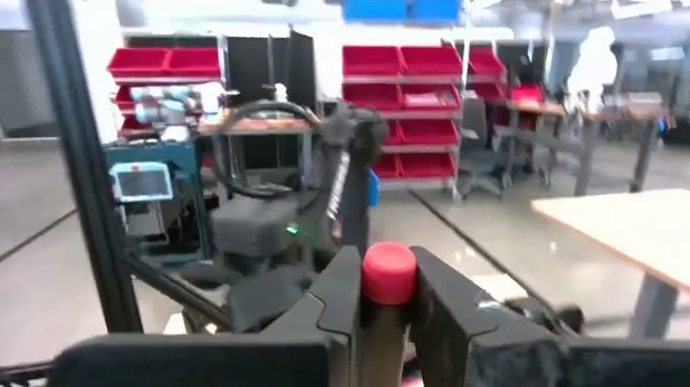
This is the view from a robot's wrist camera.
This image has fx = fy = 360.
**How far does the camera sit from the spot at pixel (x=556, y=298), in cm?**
216.5 centimeters

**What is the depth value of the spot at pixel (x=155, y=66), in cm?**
346.9 centimeters

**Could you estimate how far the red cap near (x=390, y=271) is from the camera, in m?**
0.086 meters

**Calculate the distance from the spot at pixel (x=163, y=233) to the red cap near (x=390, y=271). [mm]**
2557 millimeters

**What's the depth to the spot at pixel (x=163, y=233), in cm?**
234.0 centimeters

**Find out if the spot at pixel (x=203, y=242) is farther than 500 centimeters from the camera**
no

